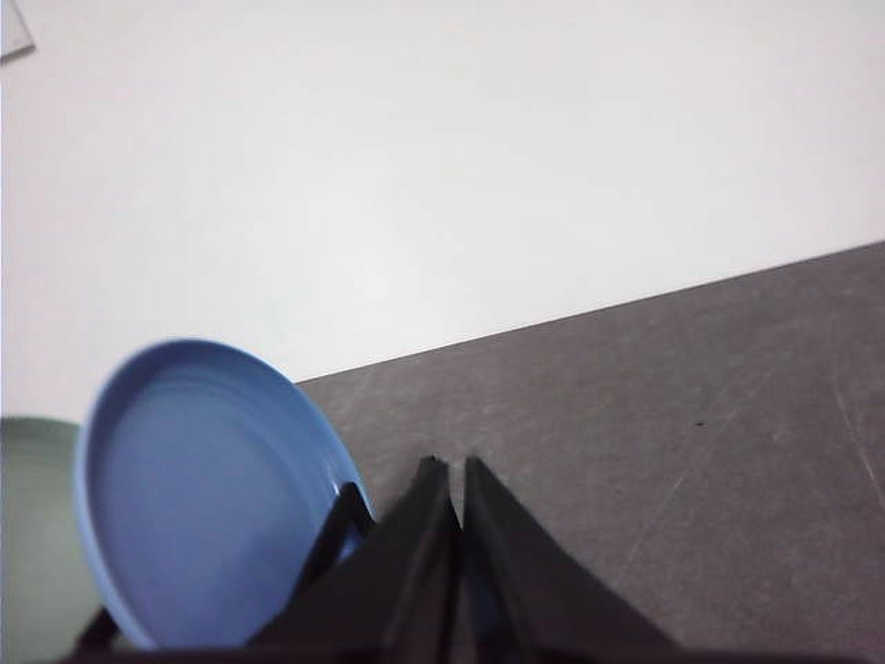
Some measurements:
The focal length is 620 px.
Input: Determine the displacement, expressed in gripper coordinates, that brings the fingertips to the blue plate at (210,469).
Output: left 132 mm, down 120 mm, forward 184 mm
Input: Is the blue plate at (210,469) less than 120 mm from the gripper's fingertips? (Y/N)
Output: N
